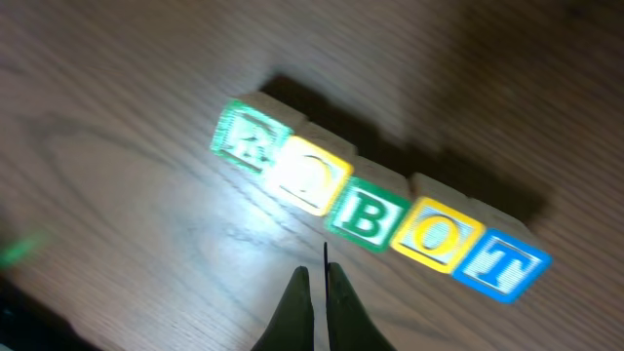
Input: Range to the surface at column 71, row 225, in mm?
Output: 224 millimeters
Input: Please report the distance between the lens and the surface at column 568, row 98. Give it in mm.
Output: 134 millimeters
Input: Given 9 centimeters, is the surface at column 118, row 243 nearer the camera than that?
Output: no
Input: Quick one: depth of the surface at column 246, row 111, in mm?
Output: 135 millimeters
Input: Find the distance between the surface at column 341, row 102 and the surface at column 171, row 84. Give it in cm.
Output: 9.2 centimeters
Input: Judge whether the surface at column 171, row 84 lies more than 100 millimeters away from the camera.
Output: yes
